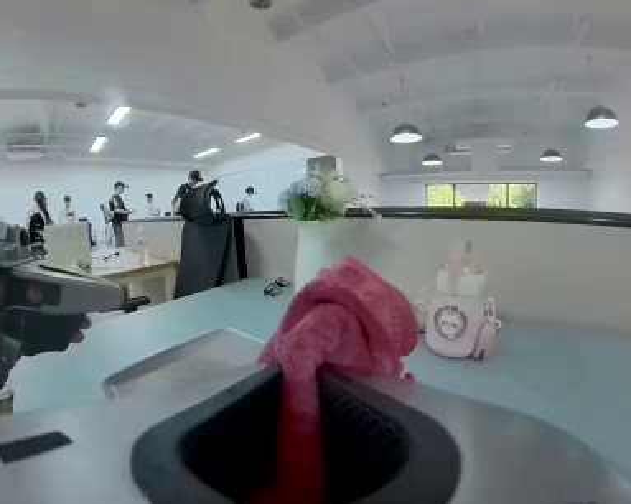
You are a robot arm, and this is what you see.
- the surface at (323, 241) depth estimate: 603 millimetres
- camera depth of the box located at (172, 358): 284 millimetres
- camera range gap the surface at (208, 307) over the cloth located at (330, 325): 550 millimetres
- distance from the cloth located at (330, 325) to the box located at (172, 358): 286 millimetres
- distant one of the surface at (325, 14), the surface at (198, 289): the surface at (325, 14)
- measured depth of the surface at (218, 149): 5224 millimetres
- measured depth of the surface at (350, 22): 2527 millimetres
